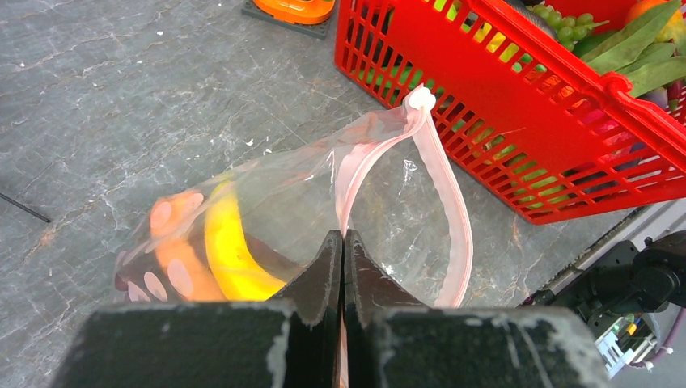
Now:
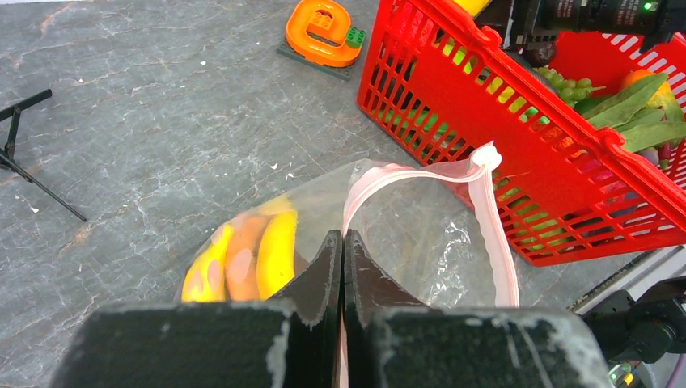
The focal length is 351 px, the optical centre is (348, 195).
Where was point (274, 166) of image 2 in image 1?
[250, 143]
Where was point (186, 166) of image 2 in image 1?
[153, 151]
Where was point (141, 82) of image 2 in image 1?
[92, 61]
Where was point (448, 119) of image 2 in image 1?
[434, 74]
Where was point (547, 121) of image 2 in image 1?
[543, 69]
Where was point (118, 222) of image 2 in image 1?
[85, 220]
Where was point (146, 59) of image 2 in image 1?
[94, 34]
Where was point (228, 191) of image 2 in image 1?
[202, 174]
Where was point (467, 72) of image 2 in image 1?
[451, 18]
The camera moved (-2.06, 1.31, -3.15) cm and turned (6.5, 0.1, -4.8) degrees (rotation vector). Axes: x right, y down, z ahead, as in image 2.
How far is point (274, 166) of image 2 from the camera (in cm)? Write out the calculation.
Same point in image 1: (250, 143)
Lens distortion: small
With the camera's turn undone = (250, 143) rotated by (-6.5, -0.1, 4.8) degrees = (253, 175)
Parallax in x = 253 - 274 = -21 px
Pixels from centre = 253 - 348 = -95 px
Depth = (focal length × move right - pixels from centre × move ahead) / parallax = (351 × (-2.06) - (-95) × (-3.15)) / (-21) = (-723.06 - 299.25) / (-21) = -1022.31 / (-21) = 48.7 cm
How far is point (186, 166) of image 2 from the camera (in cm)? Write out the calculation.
Same point in image 1: (153, 151)
Lens distortion: small
With the camera's turn undone = (153, 151) rotated by (-6.5, -0.1, 4.8) degrees = (157, 175)
Parallax in x = 157 - 186 = -29 px
Pixels from centre = 157 - 348 = -191 px
Depth = (focal length × move right - pixels from centre × move ahead) / parallax = (351 × (-2.06) - (-191) × (-3.15)) / (-29) = (-723.06 - 601.65) / (-29) = -1324.71 / (-29) = 45.7 cm
